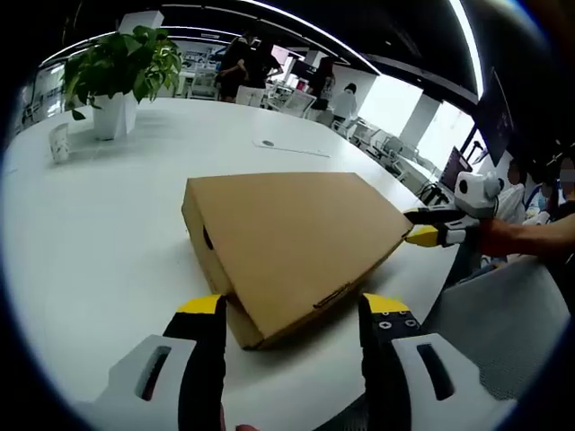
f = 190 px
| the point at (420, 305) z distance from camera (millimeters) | 266 |
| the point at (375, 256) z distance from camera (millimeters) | 184 |
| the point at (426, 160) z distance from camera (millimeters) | 3838 |
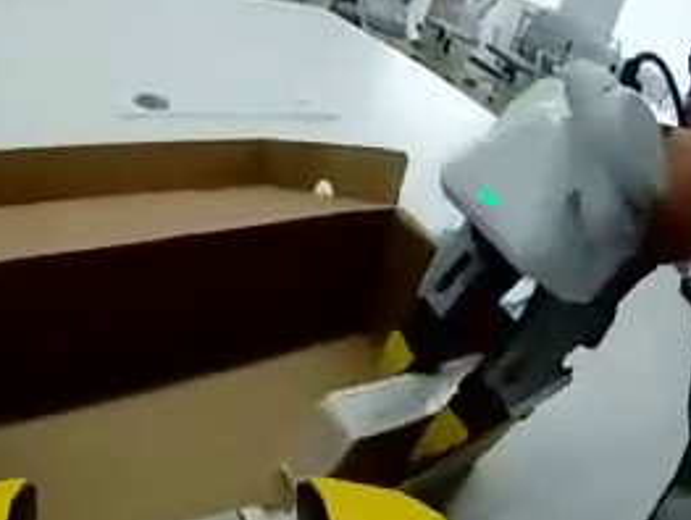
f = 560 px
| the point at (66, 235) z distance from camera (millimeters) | 250 |
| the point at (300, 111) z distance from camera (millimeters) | 680 |
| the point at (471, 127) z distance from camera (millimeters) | 901 |
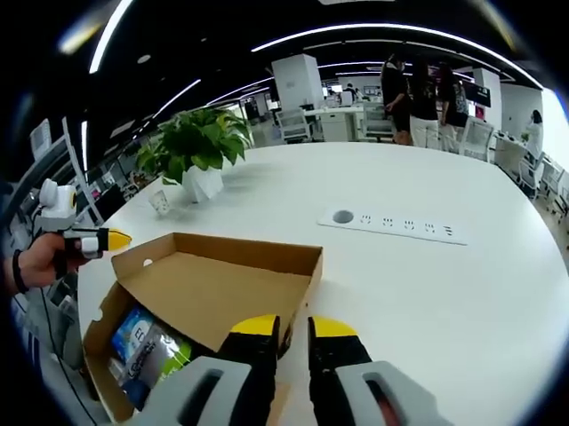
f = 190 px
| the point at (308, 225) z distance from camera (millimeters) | 358 |
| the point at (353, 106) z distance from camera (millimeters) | 4116 |
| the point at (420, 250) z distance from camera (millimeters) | 249 |
